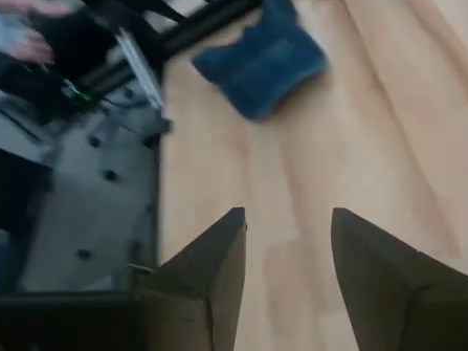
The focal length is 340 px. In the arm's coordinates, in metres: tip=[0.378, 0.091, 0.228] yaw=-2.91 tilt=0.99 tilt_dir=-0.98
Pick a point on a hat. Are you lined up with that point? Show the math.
Hat: at (262, 63)
Spot straight below the gripper: (404, 313)
Gap right in the image ≈ -0.106 m
Gap up in the image ≈ 0.303 m
Image right, in the arm's axes = (cos(yaw), sin(yaw)) = (cos(-2.91), sin(-2.91)) = (-0.973, -0.230)
Image up, in the arm's axes = (-sin(yaw), cos(yaw)) = (0.230, -0.973)
Move = gap right × image right + gap up × image up = -0.106 × (-0.973, -0.230) + 0.303 × (0.230, -0.973) = (0.173, -0.270) m
Target = tip + move = (0.378, 0.091) + (0.173, -0.270) = (0.551, -0.179) m
Length of the move = √(0.173² + (-0.270)²) = 0.321 m
Lined up (within 0.02 m)? 0.321 ≥ 0.02, so no
